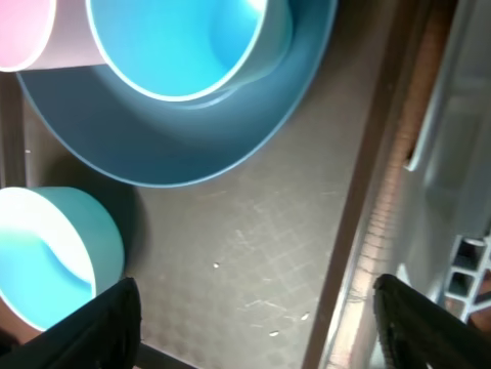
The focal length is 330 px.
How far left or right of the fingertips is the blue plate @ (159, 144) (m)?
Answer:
0.06 metres left.
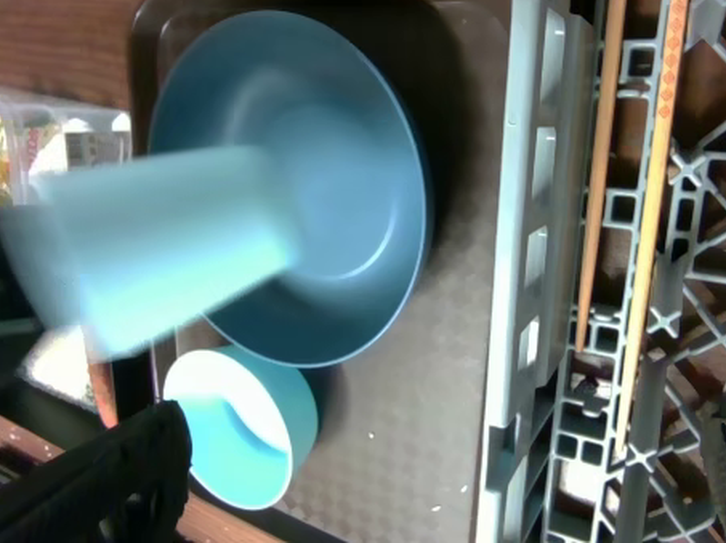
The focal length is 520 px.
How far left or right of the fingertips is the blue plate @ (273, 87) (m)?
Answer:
0.10 metres left.
